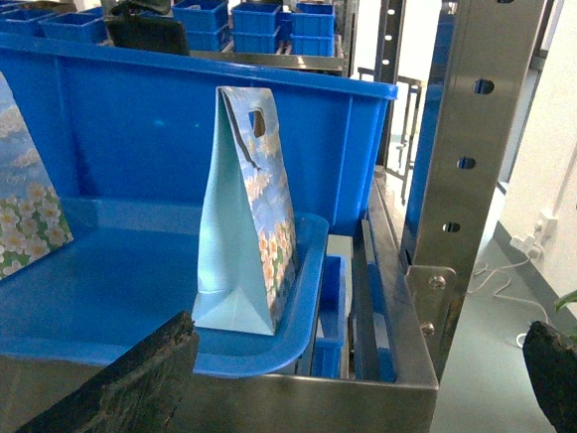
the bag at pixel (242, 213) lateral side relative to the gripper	left
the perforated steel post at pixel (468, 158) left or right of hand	right
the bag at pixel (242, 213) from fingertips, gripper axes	left 0.059 m, down 0.037 m, forward 0.138 m
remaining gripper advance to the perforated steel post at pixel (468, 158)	0.184 m
